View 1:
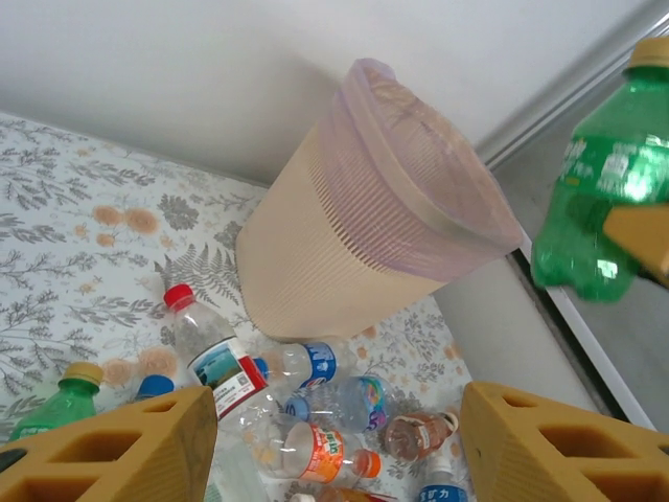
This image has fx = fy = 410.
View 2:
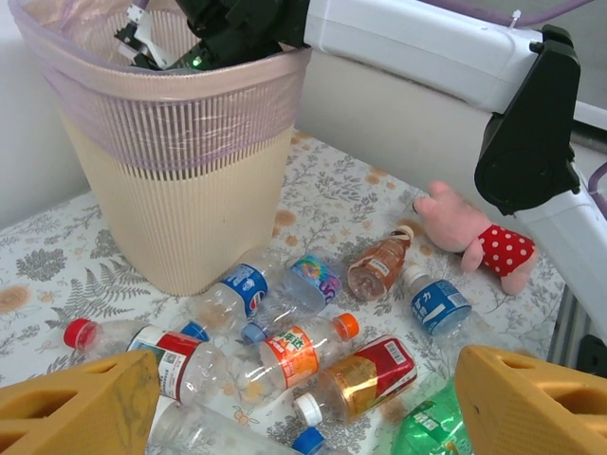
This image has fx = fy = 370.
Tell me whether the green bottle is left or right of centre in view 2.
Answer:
Right.
